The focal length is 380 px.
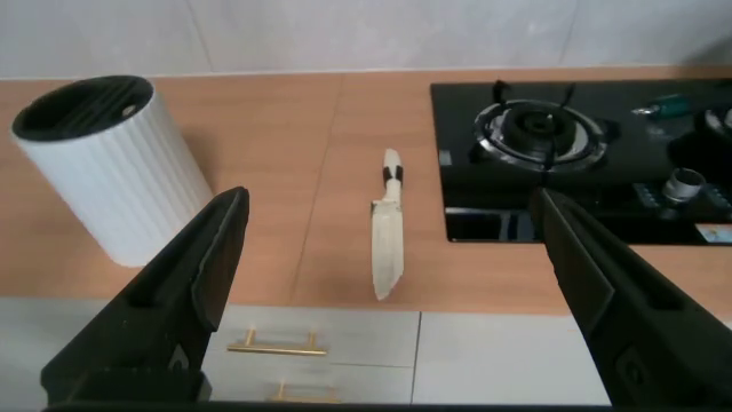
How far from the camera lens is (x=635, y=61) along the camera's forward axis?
75.6cm

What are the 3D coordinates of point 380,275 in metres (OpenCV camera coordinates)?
(0.017, 0.078, 0.415)

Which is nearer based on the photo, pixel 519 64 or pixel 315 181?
pixel 315 181

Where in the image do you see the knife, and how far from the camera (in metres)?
(389, 234), 0.450 metres

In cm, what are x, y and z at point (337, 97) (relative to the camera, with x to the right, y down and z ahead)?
(-5.0, -19.6, 68.7)

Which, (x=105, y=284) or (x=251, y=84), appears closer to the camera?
(x=105, y=284)

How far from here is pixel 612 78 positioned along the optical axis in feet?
2.383

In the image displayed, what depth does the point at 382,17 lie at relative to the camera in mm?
732

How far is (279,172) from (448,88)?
33.8 centimetres

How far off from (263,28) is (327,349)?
63.4cm

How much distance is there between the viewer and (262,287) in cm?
42.4

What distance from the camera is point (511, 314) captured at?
0.398m

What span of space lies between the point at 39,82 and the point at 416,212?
943mm

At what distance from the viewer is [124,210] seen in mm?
416

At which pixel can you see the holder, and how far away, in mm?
[109, 166], 386 mm

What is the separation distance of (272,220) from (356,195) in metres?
0.116

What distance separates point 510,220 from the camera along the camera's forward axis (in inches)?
18.33

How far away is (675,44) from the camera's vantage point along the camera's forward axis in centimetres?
73.0
